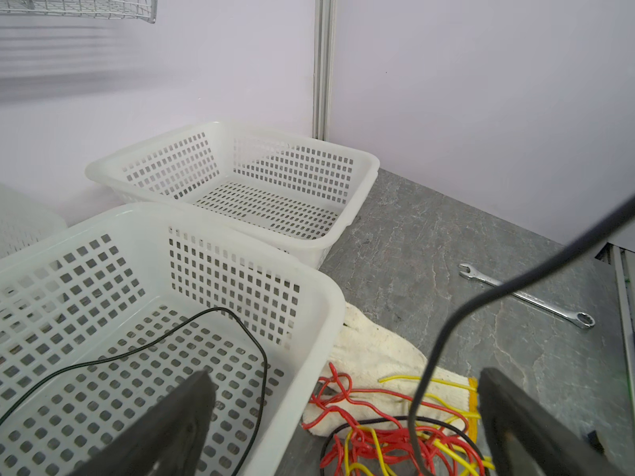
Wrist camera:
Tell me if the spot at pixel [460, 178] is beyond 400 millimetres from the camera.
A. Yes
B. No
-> A.
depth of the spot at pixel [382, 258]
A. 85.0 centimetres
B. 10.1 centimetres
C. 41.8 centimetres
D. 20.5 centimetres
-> C.
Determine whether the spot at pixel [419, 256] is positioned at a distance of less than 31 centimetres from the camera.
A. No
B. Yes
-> A.
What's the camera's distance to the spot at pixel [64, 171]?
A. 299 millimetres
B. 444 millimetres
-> B.
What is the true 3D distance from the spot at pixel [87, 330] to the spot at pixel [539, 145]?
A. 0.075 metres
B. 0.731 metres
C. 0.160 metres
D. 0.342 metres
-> B.
